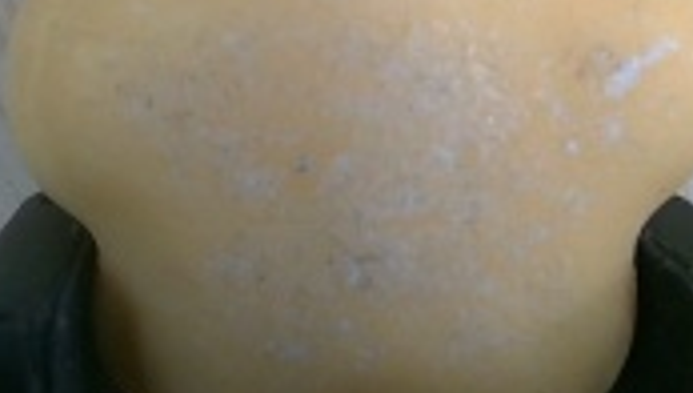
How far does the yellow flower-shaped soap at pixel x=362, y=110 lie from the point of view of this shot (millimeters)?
about 69 mm

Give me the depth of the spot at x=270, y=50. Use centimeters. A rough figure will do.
about 7 cm

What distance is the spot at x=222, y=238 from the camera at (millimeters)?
about 71 mm

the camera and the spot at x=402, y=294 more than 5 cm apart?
yes

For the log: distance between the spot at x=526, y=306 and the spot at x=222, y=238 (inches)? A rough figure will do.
about 1 in

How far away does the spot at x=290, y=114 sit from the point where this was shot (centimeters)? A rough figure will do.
about 7 cm

